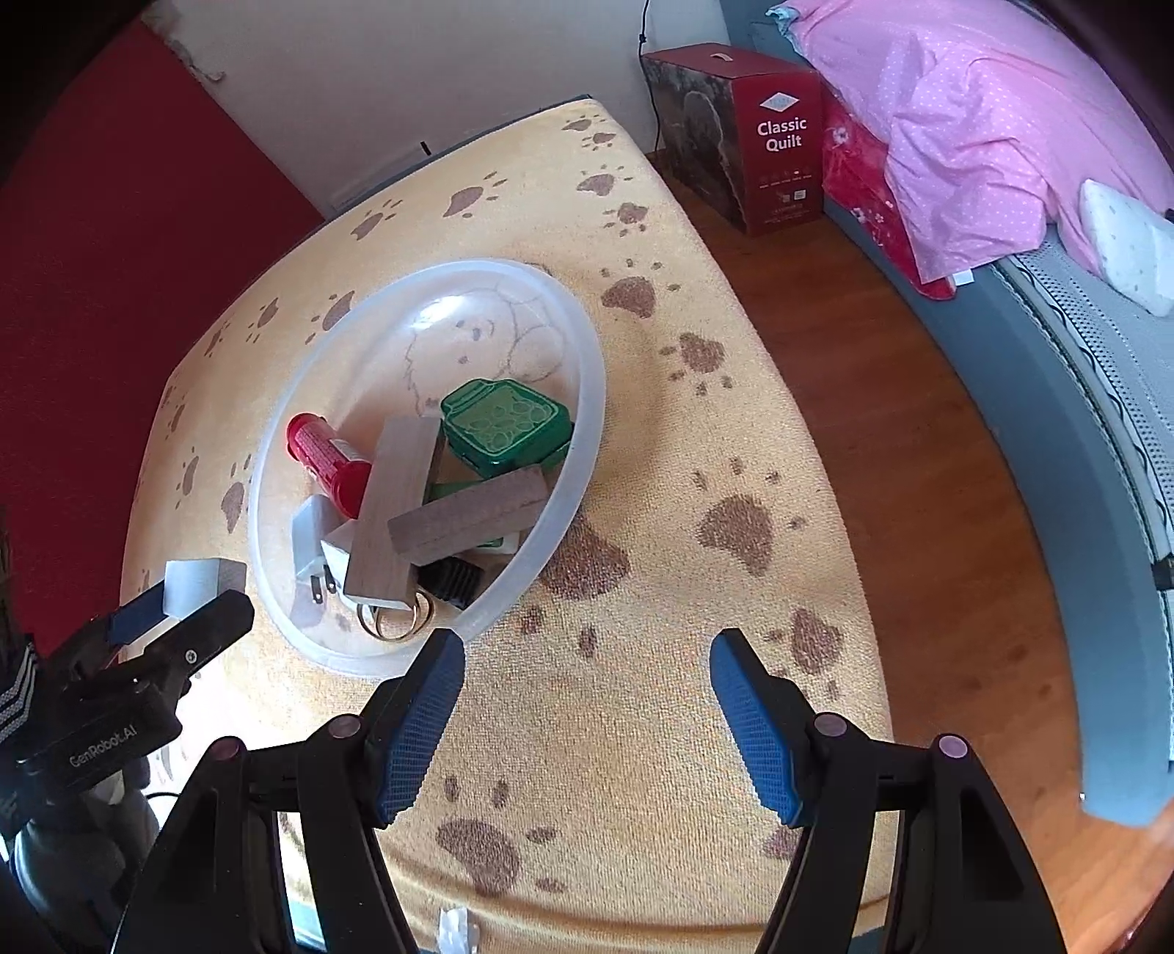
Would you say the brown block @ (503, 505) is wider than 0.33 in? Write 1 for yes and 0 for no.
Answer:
1
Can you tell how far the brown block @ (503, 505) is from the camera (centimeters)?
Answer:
That's 15.6 cm.
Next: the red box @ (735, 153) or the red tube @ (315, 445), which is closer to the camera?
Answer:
The red tube, I think.
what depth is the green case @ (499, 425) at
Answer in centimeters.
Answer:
17.9 cm or so.
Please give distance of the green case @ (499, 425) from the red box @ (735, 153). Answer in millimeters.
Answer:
1182 mm or so.
